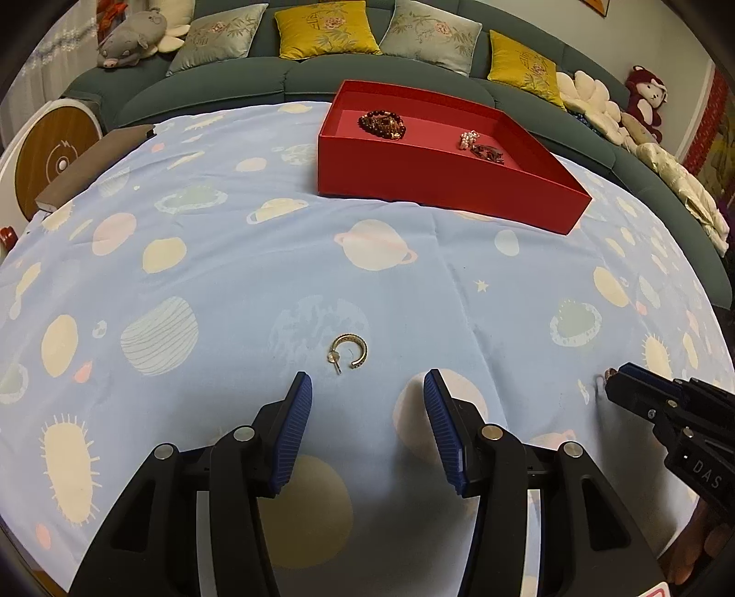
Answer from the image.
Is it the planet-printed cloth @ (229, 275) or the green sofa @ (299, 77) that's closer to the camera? the planet-printed cloth
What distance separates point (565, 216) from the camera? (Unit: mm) 209 millimetres
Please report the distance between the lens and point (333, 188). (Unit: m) 0.199 metres
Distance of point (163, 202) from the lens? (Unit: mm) 189 millimetres
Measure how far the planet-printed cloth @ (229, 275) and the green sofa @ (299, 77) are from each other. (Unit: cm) 88.0 centimetres
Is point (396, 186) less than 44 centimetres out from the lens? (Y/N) Y
